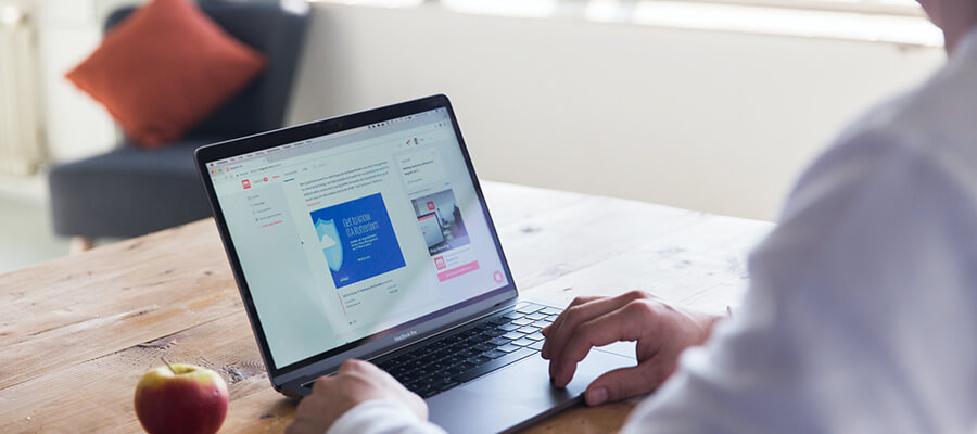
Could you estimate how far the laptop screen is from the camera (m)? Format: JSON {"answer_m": 1.43}
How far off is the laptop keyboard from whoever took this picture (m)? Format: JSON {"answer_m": 1.41}
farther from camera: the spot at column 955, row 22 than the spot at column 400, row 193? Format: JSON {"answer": false}
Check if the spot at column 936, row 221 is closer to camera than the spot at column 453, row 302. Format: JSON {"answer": true}
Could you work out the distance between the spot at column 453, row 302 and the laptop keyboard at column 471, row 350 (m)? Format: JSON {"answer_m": 0.08}
